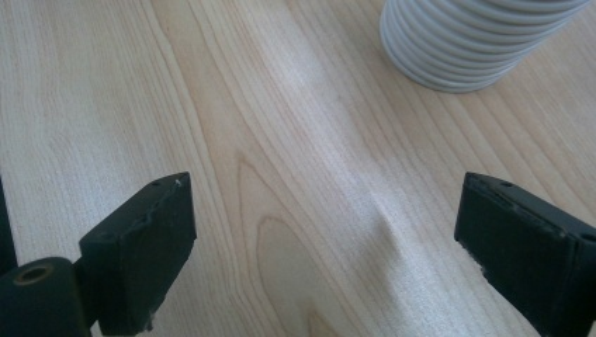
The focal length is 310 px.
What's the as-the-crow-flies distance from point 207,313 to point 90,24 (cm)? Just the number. 15.7
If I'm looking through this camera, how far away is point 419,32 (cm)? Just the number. 13.1
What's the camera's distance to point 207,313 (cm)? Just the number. 12.0
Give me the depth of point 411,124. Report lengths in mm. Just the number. 147
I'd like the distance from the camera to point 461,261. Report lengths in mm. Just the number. 129
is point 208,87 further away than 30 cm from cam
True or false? false
